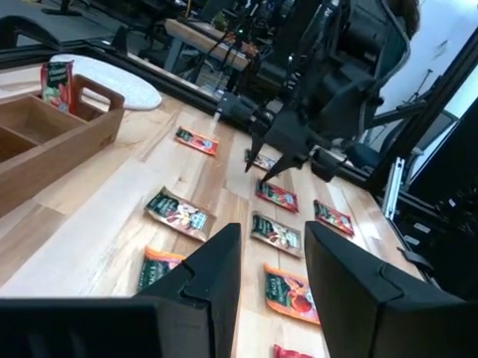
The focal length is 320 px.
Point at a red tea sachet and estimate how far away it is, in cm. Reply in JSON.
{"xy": [57, 71], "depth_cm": 37.1}
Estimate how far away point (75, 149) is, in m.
0.332
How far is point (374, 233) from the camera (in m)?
0.598
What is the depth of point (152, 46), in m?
3.473
